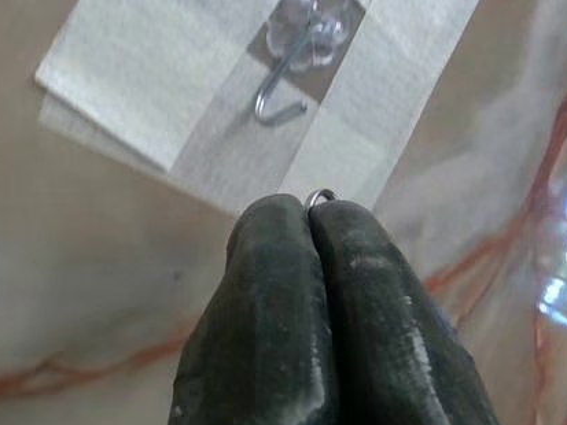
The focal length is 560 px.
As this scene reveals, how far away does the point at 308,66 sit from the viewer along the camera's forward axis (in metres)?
0.13

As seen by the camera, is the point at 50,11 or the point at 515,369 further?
the point at 515,369

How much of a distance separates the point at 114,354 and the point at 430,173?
105 mm

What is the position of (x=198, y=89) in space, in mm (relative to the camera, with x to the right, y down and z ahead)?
(-18, -26, 116)

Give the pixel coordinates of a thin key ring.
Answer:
(319, 196)

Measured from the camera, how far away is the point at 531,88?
184 mm

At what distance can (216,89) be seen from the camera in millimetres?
118

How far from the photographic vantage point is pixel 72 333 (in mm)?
123

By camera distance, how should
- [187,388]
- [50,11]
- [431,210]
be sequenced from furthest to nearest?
[431,210], [50,11], [187,388]

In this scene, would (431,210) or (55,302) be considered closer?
(55,302)

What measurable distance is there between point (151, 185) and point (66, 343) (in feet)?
0.14

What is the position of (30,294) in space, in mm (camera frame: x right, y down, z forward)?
(-53, 17, 114)

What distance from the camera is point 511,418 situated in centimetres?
27.0

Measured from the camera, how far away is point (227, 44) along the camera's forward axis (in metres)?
0.12

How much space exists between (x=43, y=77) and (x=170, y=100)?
1.02 inches

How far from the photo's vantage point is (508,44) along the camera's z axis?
0.553 ft

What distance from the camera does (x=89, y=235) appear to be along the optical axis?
0.379ft

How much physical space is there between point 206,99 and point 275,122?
20 mm
